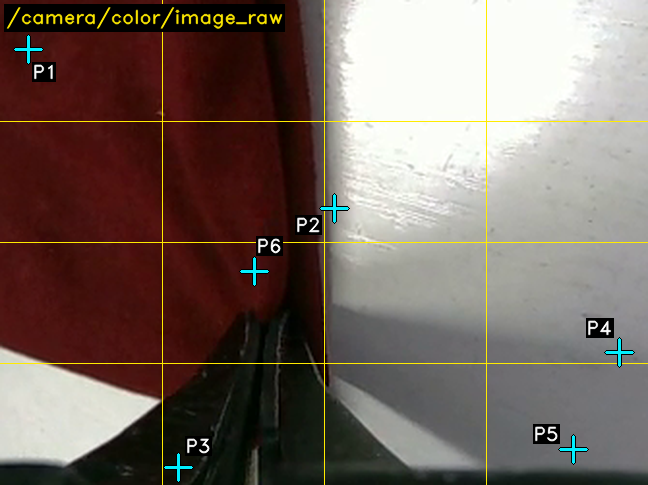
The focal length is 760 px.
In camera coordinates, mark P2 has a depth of 13.1 cm.
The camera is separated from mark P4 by 11.2 cm.
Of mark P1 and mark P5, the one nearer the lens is mark P5.
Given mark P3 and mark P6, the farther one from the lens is mark P6.
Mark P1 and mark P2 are 7.4 cm apart.
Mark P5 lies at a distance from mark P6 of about 6.2 cm.
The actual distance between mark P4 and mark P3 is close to 6.8 cm.
